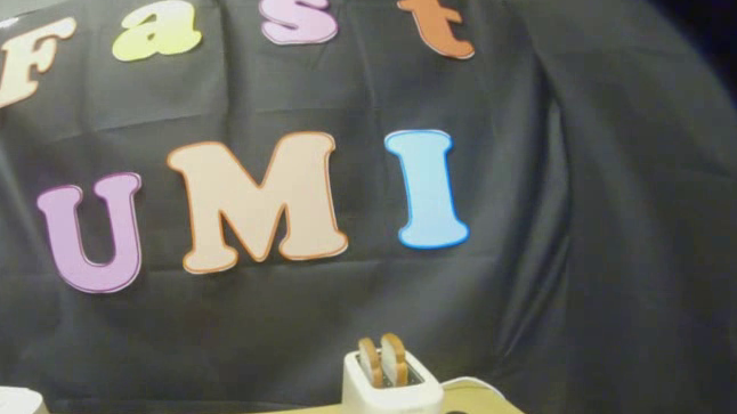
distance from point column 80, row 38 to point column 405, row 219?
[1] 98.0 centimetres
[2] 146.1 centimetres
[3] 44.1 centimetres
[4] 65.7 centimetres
1
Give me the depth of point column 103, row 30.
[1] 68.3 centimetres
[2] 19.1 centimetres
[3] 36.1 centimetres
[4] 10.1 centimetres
1
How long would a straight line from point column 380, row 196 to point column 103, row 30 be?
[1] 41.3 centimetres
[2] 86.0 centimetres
2
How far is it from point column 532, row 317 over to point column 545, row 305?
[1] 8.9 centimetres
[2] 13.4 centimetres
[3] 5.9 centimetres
3
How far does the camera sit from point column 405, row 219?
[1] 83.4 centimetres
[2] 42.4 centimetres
1
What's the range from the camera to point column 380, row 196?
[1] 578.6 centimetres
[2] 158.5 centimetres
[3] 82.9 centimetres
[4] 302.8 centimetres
3
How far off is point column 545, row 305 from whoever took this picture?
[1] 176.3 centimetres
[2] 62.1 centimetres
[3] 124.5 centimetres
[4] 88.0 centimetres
4
